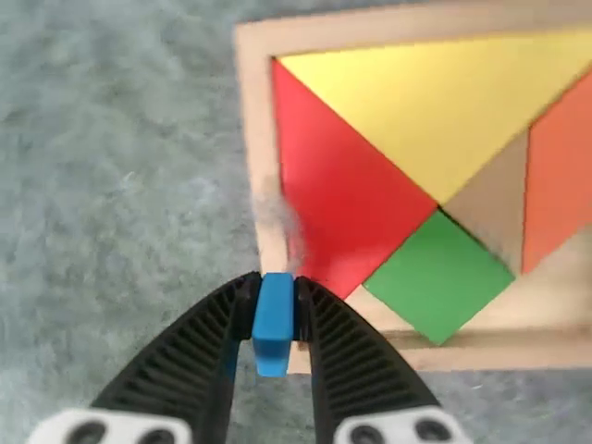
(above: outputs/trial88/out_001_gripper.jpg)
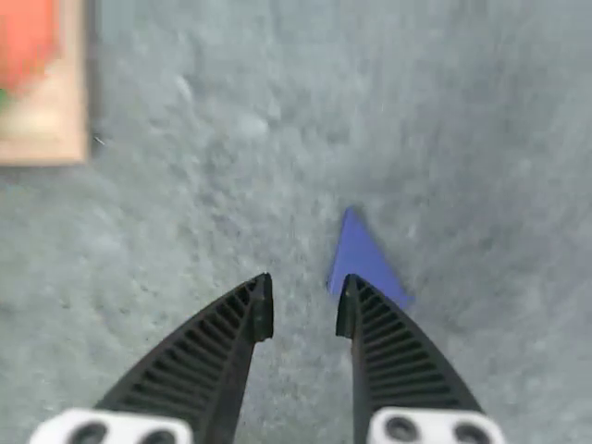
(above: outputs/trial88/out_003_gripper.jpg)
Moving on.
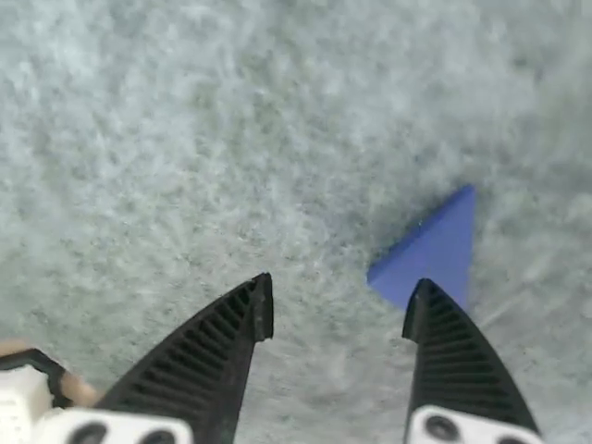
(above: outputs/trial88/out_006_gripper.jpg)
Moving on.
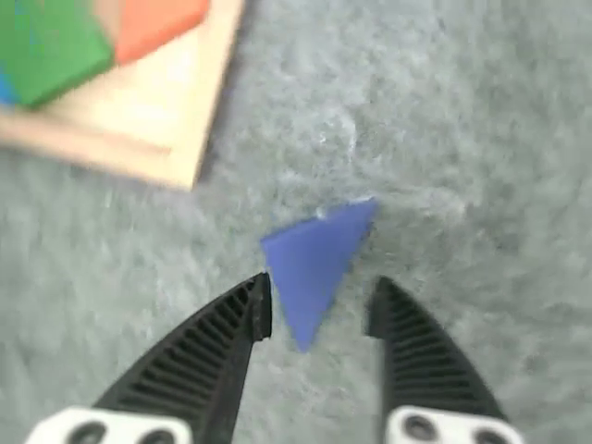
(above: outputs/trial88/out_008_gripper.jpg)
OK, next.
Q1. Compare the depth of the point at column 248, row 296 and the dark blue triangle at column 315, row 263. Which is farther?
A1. the dark blue triangle at column 315, row 263

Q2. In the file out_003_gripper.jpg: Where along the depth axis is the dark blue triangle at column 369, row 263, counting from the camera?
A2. 219 millimetres

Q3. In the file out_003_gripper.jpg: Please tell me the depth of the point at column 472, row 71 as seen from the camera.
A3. 229 millimetres

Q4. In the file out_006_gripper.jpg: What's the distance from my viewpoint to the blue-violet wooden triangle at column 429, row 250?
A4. 138 millimetres

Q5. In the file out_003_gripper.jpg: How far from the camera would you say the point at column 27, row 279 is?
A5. 211 millimetres

